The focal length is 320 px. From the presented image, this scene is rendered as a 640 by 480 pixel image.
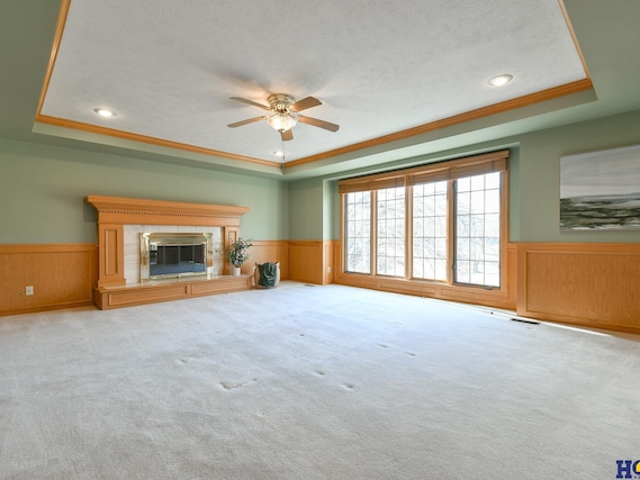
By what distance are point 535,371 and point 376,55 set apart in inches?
114

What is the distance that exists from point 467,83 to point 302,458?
346 centimetres

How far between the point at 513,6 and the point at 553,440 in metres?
2.65

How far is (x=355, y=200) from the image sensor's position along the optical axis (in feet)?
22.9

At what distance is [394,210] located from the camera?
6.25 meters

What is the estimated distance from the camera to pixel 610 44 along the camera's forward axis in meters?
2.22

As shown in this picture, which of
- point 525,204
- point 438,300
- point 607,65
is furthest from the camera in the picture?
point 438,300

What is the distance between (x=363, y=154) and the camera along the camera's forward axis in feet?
17.7

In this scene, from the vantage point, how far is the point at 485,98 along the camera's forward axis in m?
3.52

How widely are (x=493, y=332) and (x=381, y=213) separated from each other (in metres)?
3.40

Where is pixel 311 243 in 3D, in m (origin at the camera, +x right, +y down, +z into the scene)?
(-0.20, 0.08, 7.35)

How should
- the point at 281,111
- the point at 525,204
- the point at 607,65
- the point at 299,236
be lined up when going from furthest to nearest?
the point at 299,236
the point at 525,204
the point at 281,111
the point at 607,65

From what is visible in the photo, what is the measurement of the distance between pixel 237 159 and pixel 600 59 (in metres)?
5.26

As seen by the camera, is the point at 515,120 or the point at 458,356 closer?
the point at 458,356

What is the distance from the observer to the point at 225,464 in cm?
153

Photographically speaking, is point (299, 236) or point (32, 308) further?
point (299, 236)

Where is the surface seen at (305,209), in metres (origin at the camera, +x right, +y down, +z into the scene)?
(-0.34, -0.71, 7.49)

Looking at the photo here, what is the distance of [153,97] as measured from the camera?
3498 millimetres

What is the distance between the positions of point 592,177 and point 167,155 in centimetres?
593

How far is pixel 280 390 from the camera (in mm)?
2258

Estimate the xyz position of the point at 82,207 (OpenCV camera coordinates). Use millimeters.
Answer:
(-3708, -510, 5079)

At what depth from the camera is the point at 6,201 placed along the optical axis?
4.50 m

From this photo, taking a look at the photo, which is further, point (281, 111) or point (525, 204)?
point (525, 204)
